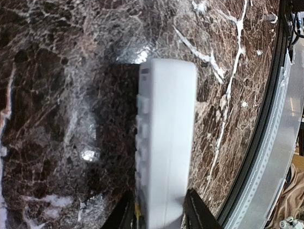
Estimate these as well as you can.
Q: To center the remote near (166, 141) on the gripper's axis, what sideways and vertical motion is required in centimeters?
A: 0.2 cm right, 3.9 cm up.
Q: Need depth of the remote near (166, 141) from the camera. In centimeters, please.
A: 7.8 cm.
